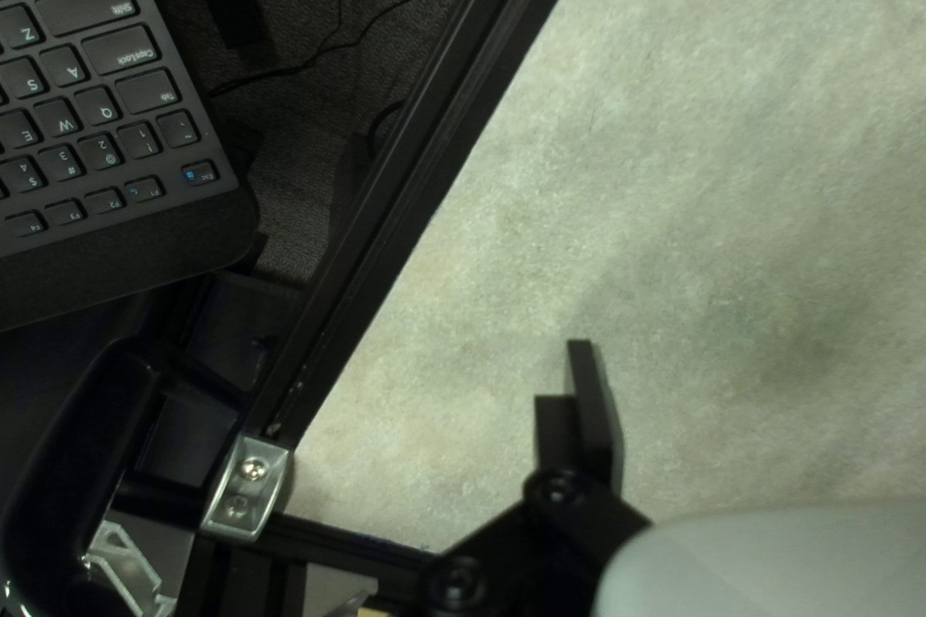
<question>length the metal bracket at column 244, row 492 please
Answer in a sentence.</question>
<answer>The length of the metal bracket at column 244, row 492 is about 0.034 metres.</answer>
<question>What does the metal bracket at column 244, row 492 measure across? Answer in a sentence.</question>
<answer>The real-world width of the metal bracket at column 244, row 492 is close to 0.020 metres.</answer>
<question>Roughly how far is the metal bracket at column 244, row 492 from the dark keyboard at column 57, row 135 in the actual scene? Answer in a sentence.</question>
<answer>The direct distance between the metal bracket at column 244, row 492 and the dark keyboard at column 57, row 135 works out to 0.205 metres.</answer>
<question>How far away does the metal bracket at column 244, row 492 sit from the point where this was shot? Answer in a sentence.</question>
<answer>The distance between the lens and the metal bracket at column 244, row 492 is 0.239 metres.</answer>
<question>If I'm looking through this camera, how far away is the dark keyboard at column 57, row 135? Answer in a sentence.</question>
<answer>The dark keyboard at column 57, row 135 is at a depth of 0.316 metres.</answer>
